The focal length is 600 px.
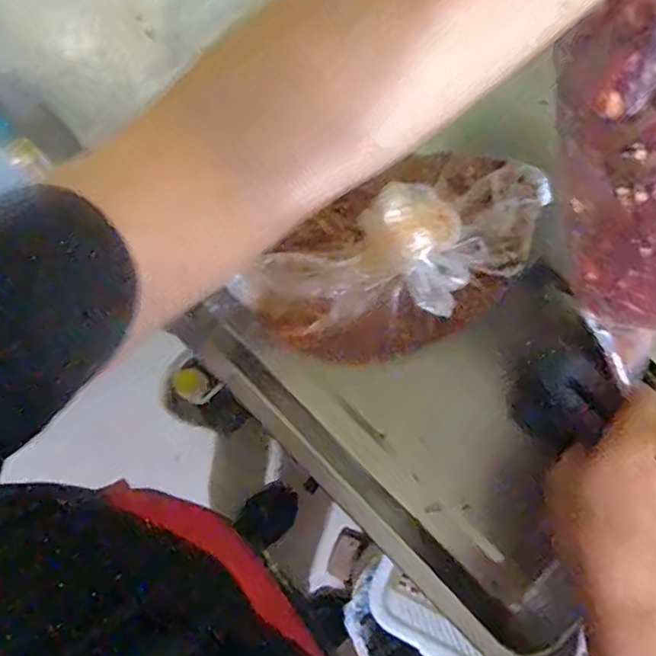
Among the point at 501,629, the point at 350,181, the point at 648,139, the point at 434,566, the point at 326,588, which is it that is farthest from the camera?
the point at 326,588

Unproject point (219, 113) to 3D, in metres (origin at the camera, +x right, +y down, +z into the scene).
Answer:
(-0.046, -0.092, 0.260)

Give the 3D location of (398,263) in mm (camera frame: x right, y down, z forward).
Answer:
(40, -37, 342)

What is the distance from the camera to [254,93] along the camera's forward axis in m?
0.258

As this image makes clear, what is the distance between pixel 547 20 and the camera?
236 millimetres

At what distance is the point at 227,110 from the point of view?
26.0 cm

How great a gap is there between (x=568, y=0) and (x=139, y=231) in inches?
7.71

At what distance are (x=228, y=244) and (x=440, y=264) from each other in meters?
0.134

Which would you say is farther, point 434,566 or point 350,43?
point 434,566

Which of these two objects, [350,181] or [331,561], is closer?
[350,181]

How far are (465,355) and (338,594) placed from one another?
100.0 cm

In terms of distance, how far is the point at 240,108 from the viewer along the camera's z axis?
26.0 centimetres

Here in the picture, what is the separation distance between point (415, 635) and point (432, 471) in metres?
0.352

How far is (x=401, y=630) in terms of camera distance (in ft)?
2.162

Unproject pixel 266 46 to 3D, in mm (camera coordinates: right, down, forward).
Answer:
(-26, -116, 252)

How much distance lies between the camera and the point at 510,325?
40.6cm

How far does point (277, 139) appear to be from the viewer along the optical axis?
0.868 feet

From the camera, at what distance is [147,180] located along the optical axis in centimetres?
26.3

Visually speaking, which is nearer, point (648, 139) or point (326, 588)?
point (648, 139)

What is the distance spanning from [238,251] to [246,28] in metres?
0.093

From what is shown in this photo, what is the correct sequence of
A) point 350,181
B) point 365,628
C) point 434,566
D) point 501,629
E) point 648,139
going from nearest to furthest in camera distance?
point 648,139
point 350,181
point 501,629
point 434,566
point 365,628

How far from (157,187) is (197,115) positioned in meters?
0.035

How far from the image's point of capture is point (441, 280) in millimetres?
356
